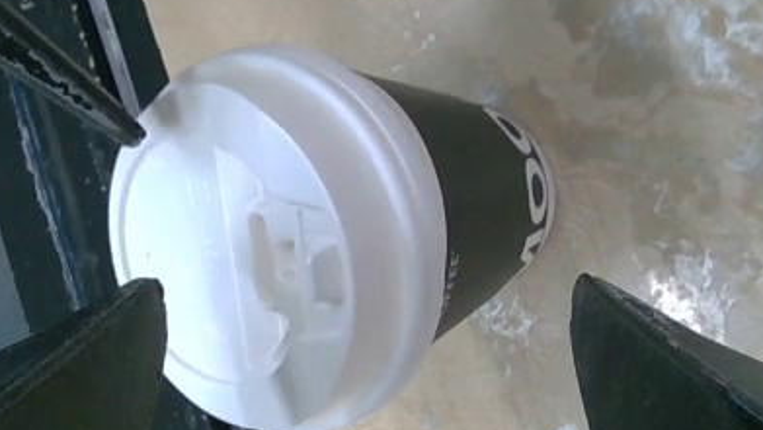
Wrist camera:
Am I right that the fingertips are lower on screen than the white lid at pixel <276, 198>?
Yes.

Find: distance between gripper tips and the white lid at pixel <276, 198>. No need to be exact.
Approximately 1 inch.

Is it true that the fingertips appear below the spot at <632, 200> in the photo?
Yes.

